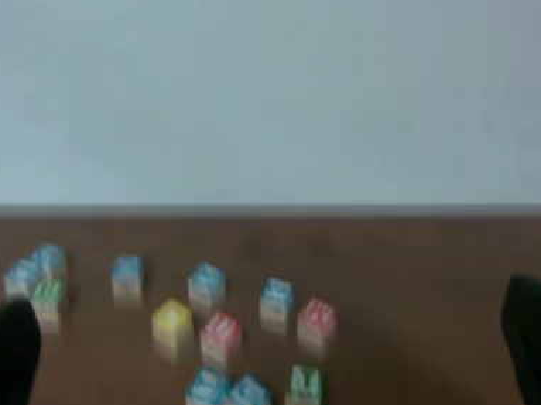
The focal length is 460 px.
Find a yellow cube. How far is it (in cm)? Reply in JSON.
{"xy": [171, 318], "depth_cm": 46.0}
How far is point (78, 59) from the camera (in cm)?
56.5
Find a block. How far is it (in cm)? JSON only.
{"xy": [209, 387], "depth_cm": 39.6}
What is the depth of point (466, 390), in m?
0.43
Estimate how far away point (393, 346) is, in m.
0.47
